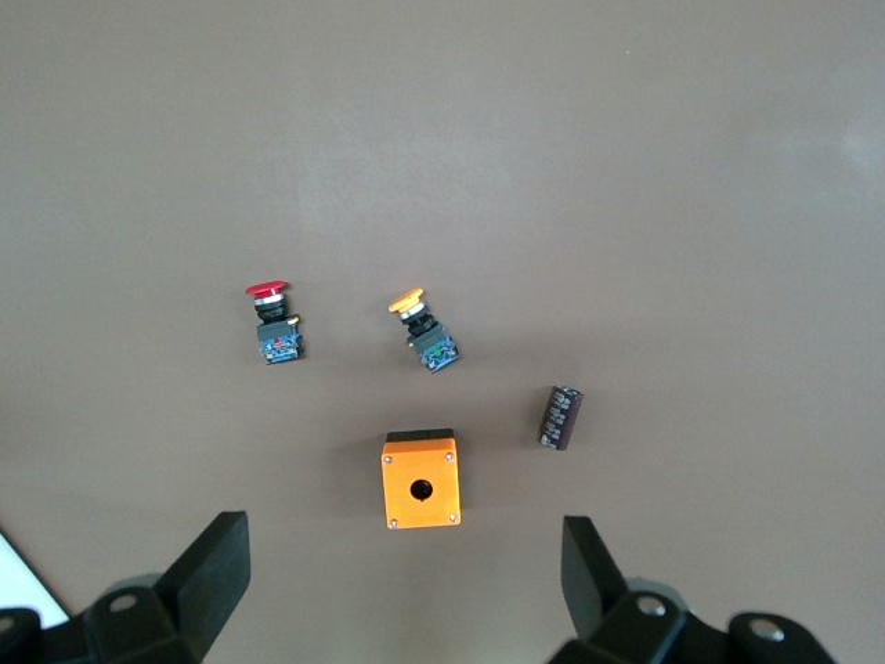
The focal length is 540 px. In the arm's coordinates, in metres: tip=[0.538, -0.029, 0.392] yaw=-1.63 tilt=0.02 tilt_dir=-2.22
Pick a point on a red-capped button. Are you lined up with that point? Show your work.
Red-capped button: at (259, 291)
Spot straight below the gripper: (425, 347)
Error right in the image ≈ -0.159 m
Error up in the image ≈ 0.059 m
Image right, in the arm's axes = (cos(yaw), sin(yaw)) = (cos(-1.63), sin(-1.63)) = (-0.059, -0.998)
Image up, in the arm's axes = (-sin(yaw), cos(yaw)) = (0.998, -0.059)
Move = error right × image right + error up × image up = -0.159 × (-0.059, -0.998) + 0.059 × (0.998, -0.059) = (0.068, 0.155) m
Goal = tip + move = (0.538, -0.029) + (0.068, 0.155) = (0.606, 0.126) m
Distance to move = √(0.068² + 0.155²) = 0.169 m
Lined up (within 0.02 m)? 0.169 ≥ 0.02, so no
